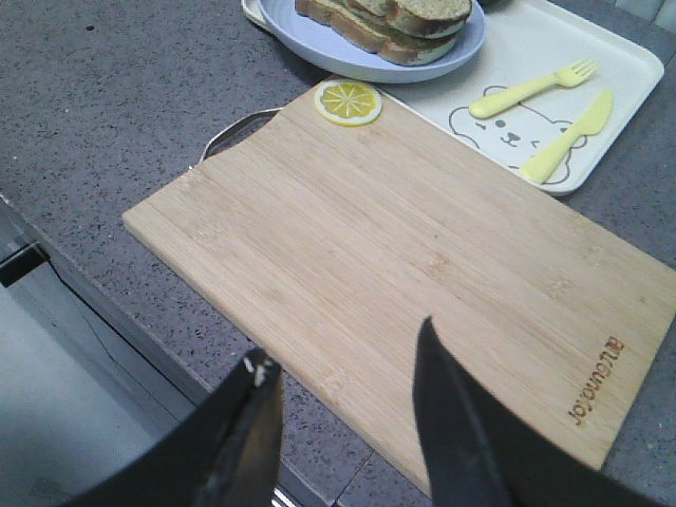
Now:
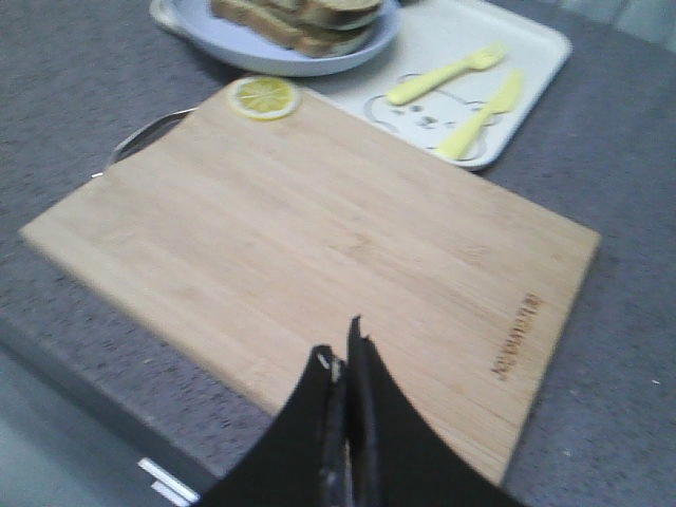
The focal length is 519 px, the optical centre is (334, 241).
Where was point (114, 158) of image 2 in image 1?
[206, 153]
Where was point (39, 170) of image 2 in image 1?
[133, 158]
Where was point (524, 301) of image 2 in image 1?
[605, 344]
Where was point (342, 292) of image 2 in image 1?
[420, 310]
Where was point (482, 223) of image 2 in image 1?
[564, 253]
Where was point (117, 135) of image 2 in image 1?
[207, 129]
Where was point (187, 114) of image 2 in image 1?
[273, 114]
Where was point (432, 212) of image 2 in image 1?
[513, 237]
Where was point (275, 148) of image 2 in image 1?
[359, 155]
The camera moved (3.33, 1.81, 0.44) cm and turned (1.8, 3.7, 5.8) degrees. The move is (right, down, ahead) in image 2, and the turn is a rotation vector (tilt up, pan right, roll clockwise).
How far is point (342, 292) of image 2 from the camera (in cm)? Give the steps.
Same point in image 1: (420, 310)
Lens distortion: small
Without the rotation = (420, 310) rotated by (-1.8, -3.7, -5.8) degrees = (394, 319)
Shift in x = 394 - 342 = 52 px
Pixels from centre = 394 - 334 = 60 px
Depth = (focal length * move right - pixels from centre * move ahead) / shift = (519 * 3.33 - 60 * 0.44) / 52 = (1728.27 - 26.4) / 52 = 1701.87 / 52 = 32.7 cm
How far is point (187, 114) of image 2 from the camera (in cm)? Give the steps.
Same point in image 1: (273, 114)
Lens distortion: small
Without the rotation = (273, 114) rotated by (-1.8, -3.7, -5.8) degrees = (228, 138)
Shift in x = 228 - 187 = 41 px
Pixels from centre = 228 - 334 = -106 px
Depth = (focal length * move right - pixels from centre * move ahead) / shift = (519 * 3.33 - (-106) * 0.44) / 41 = (1728.27 - (-46.64)) / 41 = 1774.91 / 41 = 43.3 cm
